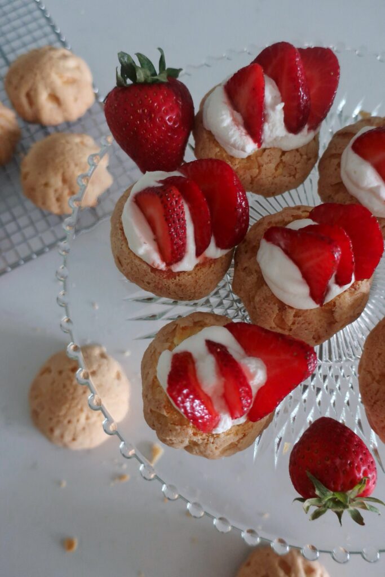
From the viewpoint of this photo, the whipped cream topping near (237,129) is 32.0 centimetres away.
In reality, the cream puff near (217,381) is 5.1 centimetres wide.
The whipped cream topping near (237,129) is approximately 4.4 centimetres in width.
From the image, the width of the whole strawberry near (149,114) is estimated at 3.4 centimetres.
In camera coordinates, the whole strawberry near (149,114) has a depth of 31.3 centimetres.
